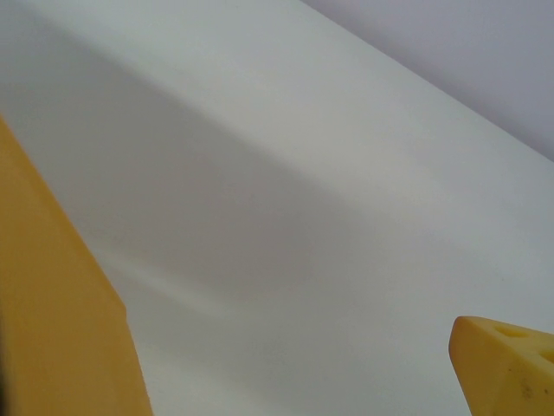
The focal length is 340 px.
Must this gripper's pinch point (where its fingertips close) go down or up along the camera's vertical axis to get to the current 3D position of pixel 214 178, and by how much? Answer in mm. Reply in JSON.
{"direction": "up", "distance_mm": 58}

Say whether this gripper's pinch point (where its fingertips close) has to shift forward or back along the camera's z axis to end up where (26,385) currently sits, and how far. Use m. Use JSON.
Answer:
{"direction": "back", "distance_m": 0.029}

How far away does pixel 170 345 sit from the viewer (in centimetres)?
20.0

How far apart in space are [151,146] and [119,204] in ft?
0.17

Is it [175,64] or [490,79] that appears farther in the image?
[490,79]

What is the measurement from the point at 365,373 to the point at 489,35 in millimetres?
416

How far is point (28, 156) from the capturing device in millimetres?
219

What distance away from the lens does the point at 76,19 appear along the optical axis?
0.925 ft

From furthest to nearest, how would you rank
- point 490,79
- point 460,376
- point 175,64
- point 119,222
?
1. point 490,79
2. point 175,64
3. point 119,222
4. point 460,376

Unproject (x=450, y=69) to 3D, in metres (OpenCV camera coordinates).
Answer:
(0.227, -0.182, 0.443)

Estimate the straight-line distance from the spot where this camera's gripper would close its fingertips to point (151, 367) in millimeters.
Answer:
134

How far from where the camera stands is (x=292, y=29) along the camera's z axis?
385 mm

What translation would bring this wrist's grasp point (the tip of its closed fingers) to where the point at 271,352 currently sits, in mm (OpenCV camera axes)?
(-6, 58, 125)

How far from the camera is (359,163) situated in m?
0.33

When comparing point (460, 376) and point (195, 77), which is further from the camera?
point (195, 77)

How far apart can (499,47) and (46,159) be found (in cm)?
49.5

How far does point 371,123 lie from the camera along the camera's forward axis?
0.36 metres

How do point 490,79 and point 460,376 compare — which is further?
point 490,79

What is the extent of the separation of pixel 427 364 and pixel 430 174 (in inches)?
7.49

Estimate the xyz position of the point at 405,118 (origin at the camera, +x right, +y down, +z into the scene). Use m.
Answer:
(0.145, -0.102, 0.385)

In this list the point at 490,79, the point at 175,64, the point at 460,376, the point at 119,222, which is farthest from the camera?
the point at 490,79

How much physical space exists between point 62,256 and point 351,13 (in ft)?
1.40

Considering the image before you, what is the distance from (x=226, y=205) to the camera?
25.4 centimetres

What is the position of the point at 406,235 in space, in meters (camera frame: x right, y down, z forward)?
(0.115, 0.025, 0.305)

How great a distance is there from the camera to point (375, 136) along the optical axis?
0.35m

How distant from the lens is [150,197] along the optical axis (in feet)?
0.78

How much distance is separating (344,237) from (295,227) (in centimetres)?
4.4
